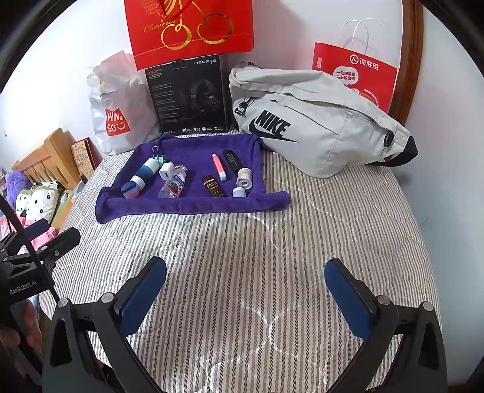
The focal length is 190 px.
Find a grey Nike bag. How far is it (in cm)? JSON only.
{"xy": [318, 121], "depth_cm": 30.1}
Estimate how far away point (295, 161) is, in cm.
38.4
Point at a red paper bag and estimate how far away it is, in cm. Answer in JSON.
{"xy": [354, 76], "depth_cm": 32.1}
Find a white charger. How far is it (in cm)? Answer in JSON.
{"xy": [166, 170], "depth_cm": 37.0}
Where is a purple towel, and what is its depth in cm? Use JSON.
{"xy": [194, 207], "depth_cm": 31.5}
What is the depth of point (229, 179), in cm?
37.8
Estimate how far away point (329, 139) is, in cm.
29.6
